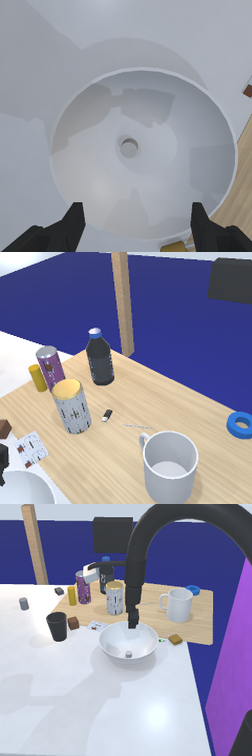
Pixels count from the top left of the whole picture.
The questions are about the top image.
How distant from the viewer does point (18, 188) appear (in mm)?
328

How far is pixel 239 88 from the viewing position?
258 mm

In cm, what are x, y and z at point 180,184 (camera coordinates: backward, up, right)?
(-28.1, -7.5, 7.1)

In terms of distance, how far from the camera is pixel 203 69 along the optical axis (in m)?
0.259

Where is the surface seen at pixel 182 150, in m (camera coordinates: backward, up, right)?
(-0.280, -0.031, 0.072)

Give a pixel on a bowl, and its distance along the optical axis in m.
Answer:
[164,160], 0.288 m

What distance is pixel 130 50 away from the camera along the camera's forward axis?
26.4 centimetres

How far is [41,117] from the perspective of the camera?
0.298 m

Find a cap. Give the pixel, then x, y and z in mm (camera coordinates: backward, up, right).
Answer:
[129,147], at (-273, -27, 5)

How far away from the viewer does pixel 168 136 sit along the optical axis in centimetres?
27.9

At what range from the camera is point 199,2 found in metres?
0.243

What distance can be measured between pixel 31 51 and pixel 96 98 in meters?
0.097

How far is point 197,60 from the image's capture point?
25.7 centimetres
